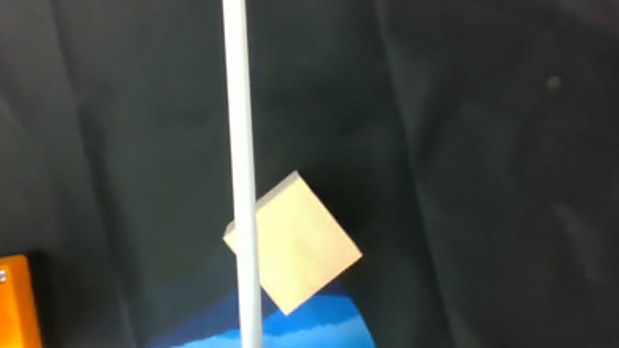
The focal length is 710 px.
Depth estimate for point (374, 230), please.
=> Around 48.2 cm
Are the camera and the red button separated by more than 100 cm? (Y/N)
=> Not in the image
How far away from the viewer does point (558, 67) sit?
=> Around 48.4 cm
